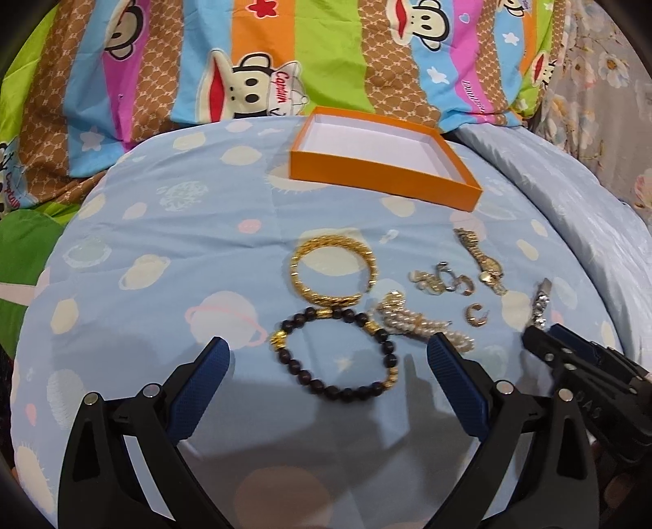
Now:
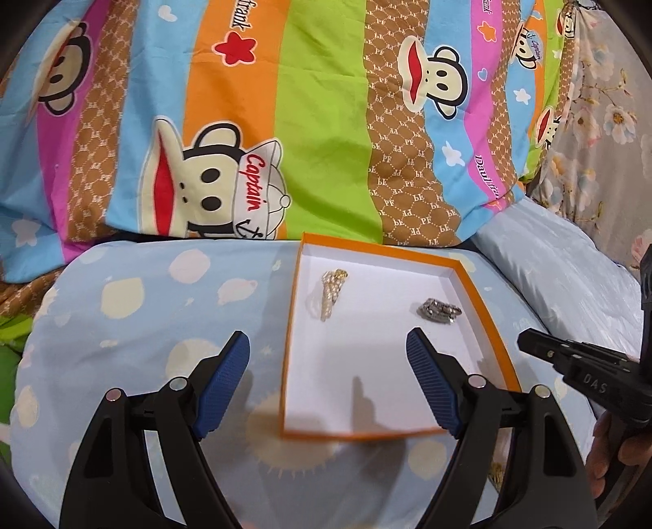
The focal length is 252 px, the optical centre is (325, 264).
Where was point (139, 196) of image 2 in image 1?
[197, 100]
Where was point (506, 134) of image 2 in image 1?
[495, 67]
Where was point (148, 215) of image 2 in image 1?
[204, 111]
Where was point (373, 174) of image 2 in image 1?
[368, 83]
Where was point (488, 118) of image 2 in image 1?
[474, 52]
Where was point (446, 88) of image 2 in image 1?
[430, 28]
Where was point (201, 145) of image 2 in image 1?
[244, 65]
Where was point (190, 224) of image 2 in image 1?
[235, 114]
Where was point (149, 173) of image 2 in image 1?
[206, 84]
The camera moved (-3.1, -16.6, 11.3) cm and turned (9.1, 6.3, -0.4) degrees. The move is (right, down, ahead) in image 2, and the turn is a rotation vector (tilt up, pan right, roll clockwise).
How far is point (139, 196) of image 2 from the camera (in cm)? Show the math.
In image 1: (197, 100)
Lens distortion: too large to triangulate
Depth by eye ≈ 26.3 cm
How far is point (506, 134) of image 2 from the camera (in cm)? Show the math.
In image 1: (495, 67)
Lens distortion: too large to triangulate
Depth by eye ≈ 50.6 cm
